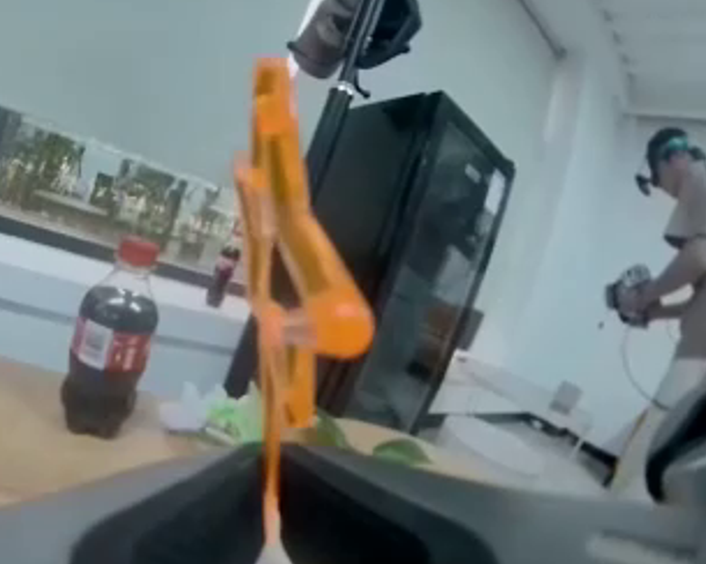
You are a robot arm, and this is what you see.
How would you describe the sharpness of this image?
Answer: Soft and somewhat blurry
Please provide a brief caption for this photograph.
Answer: Gripper holding an orange object indoors
Does the camera see the black cabinet @ (x=415, y=234) at a greater distance than the point at (x=126, y=421)? (Y/N)
Answer: Y.
What depth would a depth sensor at the camera report for the point at (x=204, y=54)?
Answer: 89 centimeters.
Distance between the black cabinet @ (x=415, y=234) and the point at (x=459, y=290) please
Answer: 25 centimeters.
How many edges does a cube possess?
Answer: A cube possesses twelve edges.
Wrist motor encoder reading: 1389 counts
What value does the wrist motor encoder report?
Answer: 1389 counts
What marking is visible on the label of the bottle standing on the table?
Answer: A pale rectangular patch on red
What's the distance from my viewpoint to the point at (x=17, y=137)?
Answer: 68 centimeters.
